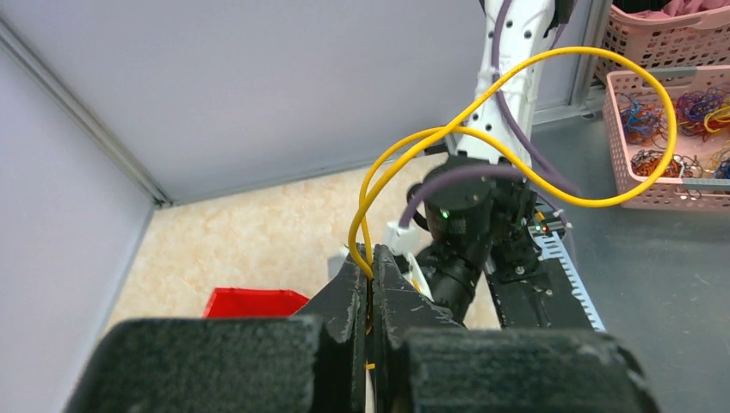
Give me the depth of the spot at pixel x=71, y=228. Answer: It's about 70.3 centimetres away.
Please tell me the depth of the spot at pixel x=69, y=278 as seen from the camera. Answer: Roughly 67.8 centimetres from the viewpoint.
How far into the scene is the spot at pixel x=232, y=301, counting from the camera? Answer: I'd estimate 60.3 centimetres.
